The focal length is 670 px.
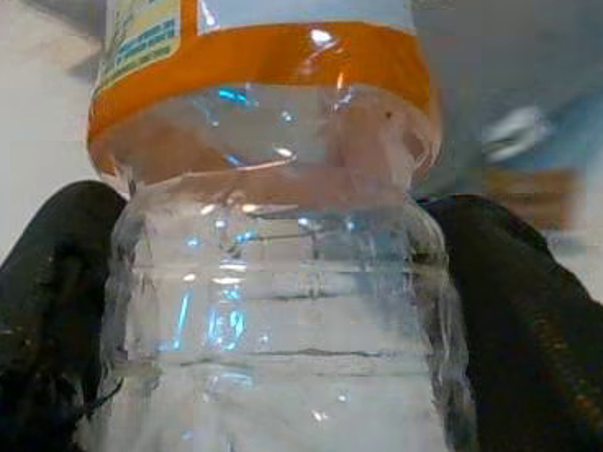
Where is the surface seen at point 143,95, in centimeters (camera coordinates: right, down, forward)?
(-1.9, -1.6, 7.8)

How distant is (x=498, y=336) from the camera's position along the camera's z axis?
76 mm

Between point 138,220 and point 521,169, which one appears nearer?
point 138,220

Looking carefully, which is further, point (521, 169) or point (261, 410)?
point (521, 169)

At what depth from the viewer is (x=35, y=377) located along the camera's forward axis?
62 mm

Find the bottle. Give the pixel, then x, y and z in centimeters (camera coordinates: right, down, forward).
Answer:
[271,200], at (-0.4, -0.3, 7.5)

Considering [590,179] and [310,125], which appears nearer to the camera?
[310,125]

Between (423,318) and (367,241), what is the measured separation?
1.0cm

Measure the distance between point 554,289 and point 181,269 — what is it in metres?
0.040

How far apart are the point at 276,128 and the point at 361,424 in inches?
1.28

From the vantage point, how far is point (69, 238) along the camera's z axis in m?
0.076

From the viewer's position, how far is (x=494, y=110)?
11.74 inches

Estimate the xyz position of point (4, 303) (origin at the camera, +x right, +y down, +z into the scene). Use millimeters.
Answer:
(-30, 8, 66)

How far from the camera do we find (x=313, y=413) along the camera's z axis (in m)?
0.070

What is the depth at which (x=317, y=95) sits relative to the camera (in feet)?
0.250

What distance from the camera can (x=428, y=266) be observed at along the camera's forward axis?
3.07 inches

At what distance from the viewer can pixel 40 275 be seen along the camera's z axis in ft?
0.227

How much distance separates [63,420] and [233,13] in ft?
0.157
